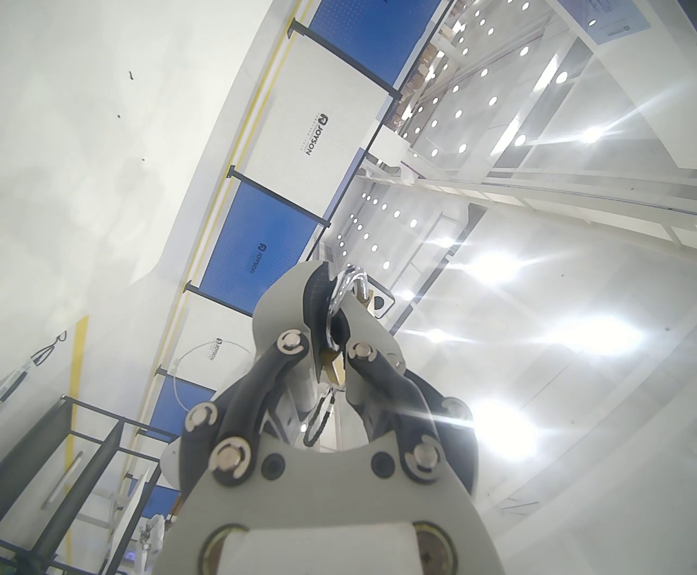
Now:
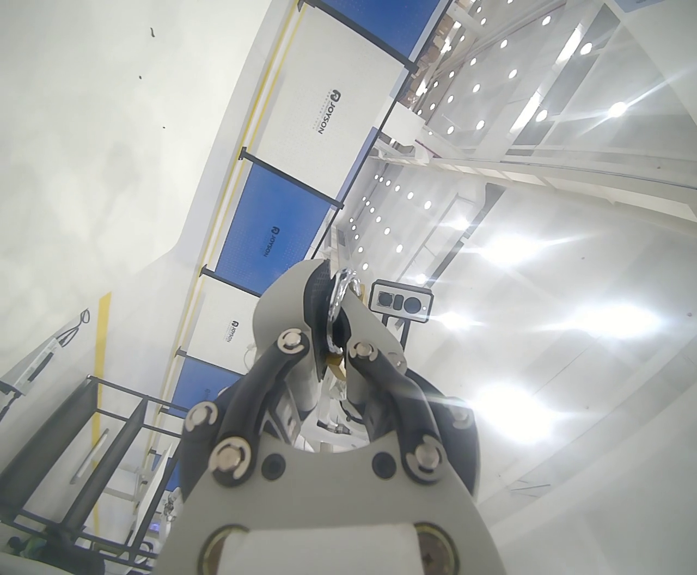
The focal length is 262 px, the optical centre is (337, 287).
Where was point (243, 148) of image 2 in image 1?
[231, 166]
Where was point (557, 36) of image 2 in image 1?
[535, 66]
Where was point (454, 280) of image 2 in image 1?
[440, 296]
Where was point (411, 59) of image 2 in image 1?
[396, 86]
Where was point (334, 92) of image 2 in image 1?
[322, 116]
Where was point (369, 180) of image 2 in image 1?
[356, 199]
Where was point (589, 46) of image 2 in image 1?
[564, 75]
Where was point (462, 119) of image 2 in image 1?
[445, 143]
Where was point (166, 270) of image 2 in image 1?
[149, 286]
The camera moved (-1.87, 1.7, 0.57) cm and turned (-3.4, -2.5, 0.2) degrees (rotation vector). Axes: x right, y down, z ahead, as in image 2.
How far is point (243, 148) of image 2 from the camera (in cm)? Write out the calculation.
Same point in image 1: (231, 166)
Lens distortion: small
Corrected for the turn = (231, 166) rotated by (3.4, 2.5, -0.2) degrees = (241, 149)
Shift in x = 241 - 243 = -2 px, too small to triangulate
Depth ≈ 265.1 cm
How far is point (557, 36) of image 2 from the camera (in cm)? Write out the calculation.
Same point in image 1: (535, 66)
Lens distortion: too large to triangulate
Depth ≈ 358.6 cm
